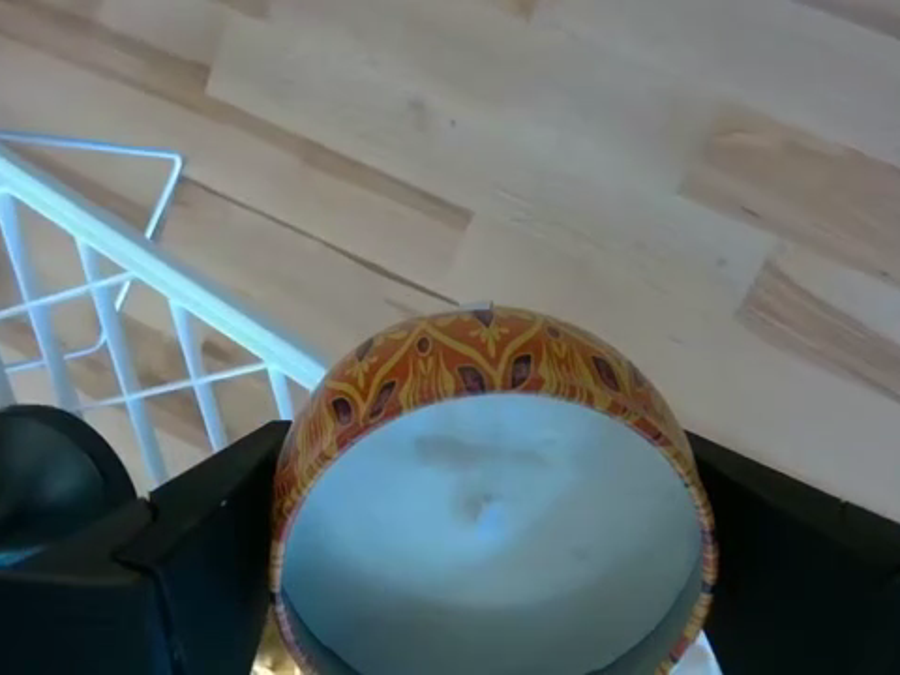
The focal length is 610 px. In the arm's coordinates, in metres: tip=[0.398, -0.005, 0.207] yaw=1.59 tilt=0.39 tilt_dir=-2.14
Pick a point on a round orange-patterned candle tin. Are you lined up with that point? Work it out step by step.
Round orange-patterned candle tin: at (490, 497)
Spot straight below the gripper: (475, 449)
Error right in the image: about 0.007 m
Error up in the image: about 0.001 m
Image right, in the arm's axes = (cos(yaw), sin(yaw)) = (cos(1.59), sin(1.59)) = (-0.019, 1.000)
Image up, in the arm's axes = (-sin(yaw), cos(yaw)) = (-1.000, -0.019)
Move = error right * image right + error up * image up = 0.007 * (-0.019, 1.000) + 0.001 * (-1.000, -0.019) = (-0.001, 0.007) m
Target = tip + move = (0.398, -0.005) + (-0.001, 0.007) = (0.397, 0.002) m
Length of the move = sqrt((-0.001)^2 + 0.007^2) = 0.007 m
Lined up (within 0.02 m)? 0.007 < 0.02, so yes
